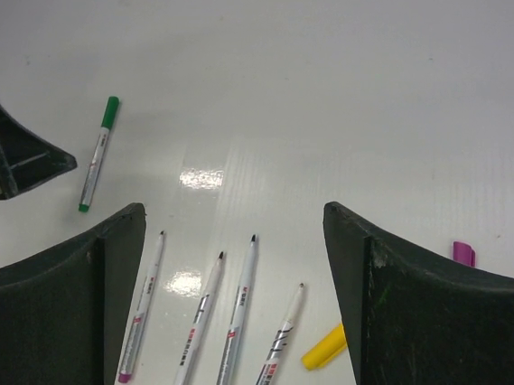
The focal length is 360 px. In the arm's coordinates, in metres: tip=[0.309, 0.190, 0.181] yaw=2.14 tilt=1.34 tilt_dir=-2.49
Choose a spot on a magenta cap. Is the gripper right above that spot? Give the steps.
Magenta cap: at (463, 254)
Spot straight below the gripper: (304, 271)
Offset right in the image ≈ 0.115 m
Offset up in the image ≈ 0.004 m
Image right, in the arm's axes = (cos(yaw), sin(yaw)) = (cos(2.14), sin(2.14)) = (-0.539, 0.842)
Image up, in the arm's axes = (-sin(yaw), cos(yaw)) = (-0.842, -0.539)
Move = offset right × image right + offset up × image up = 0.115 × (-0.539, 0.842) + 0.004 × (-0.842, -0.539) = (-0.065, 0.095) m
Target = tip + move = (0.309, 0.190) + (-0.065, 0.095) = (0.244, 0.285) m
Distance to move = √((-0.065)² + 0.095²) = 0.115 m
Lined up (within 0.02 m)? 0.115 ≥ 0.02, so no
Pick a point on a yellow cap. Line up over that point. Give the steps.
Yellow cap: at (333, 343)
Spot straight below the gripper: (304, 271)
Offset right in the image ≈ 0.018 m
Offset up in the image ≈ -0.054 m
Image right, in the arm's axes = (cos(yaw), sin(yaw)) = (cos(2.14), sin(2.14)) = (-0.539, 0.842)
Image up, in the arm's axes = (-sin(yaw), cos(yaw)) = (-0.842, -0.539)
Move = offset right × image right + offset up × image up = 0.018 × (-0.539, 0.842) + (-0.054) × (-0.842, -0.539) = (0.036, 0.044) m
Target = tip + move = (0.309, 0.190) + (0.036, 0.044) = (0.345, 0.234) m
Distance to move = √(0.036² + 0.044²) = 0.057 m
Lined up already (within 0.02 m)? 0.057 ≥ 0.02, so no
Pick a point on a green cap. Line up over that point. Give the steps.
Green cap: at (113, 104)
Spot straight below the gripper: (304, 271)
Offset right in the image ≈ -0.206 m
Offset up in the image ≈ 0.203 m
Image right, in the arm's axes = (cos(yaw), sin(yaw)) = (cos(2.14), sin(2.14)) = (-0.539, 0.842)
Image up, in the arm's axes = (-sin(yaw), cos(yaw)) = (-0.842, -0.539)
Move = offset right × image right + offset up × image up = -0.206 × (-0.539, 0.842) + 0.203 × (-0.842, -0.539) = (-0.060, -0.283) m
Target = tip + move = (0.309, 0.190) + (-0.060, -0.283) = (0.249, -0.093) m
Distance to move = √((-0.060)² + (-0.283)²) = 0.289 m
Lined up already (within 0.02 m)? 0.289 ≥ 0.02, so no
